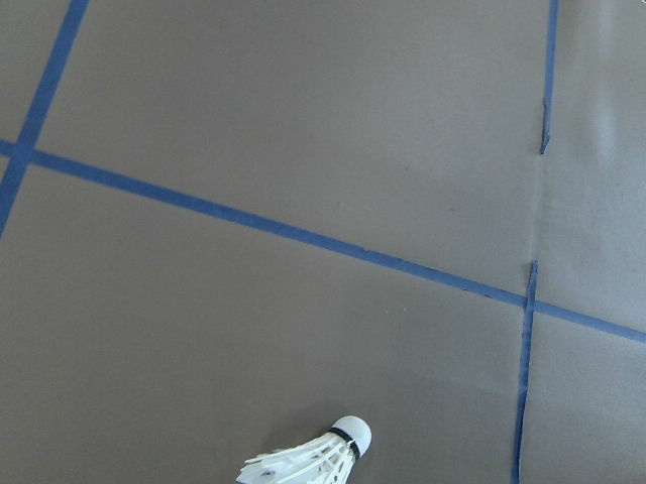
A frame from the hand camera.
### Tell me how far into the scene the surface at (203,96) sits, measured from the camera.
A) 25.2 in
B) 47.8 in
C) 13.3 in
C) 13.3 in

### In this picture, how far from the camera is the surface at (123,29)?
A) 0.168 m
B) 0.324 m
B) 0.324 m

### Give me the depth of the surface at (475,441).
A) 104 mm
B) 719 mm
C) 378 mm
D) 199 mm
C) 378 mm

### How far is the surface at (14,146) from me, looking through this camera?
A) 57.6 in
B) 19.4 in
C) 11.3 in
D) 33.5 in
C) 11.3 in

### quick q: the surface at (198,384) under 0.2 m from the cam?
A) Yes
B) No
B) No

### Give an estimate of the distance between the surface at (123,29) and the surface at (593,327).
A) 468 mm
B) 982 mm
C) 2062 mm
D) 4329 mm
A) 468 mm

